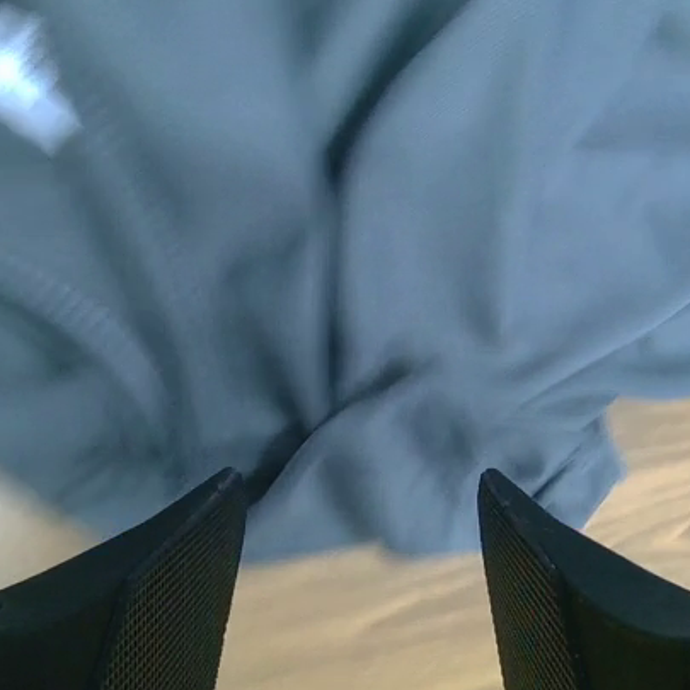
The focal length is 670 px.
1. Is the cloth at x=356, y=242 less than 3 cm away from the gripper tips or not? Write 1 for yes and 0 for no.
0
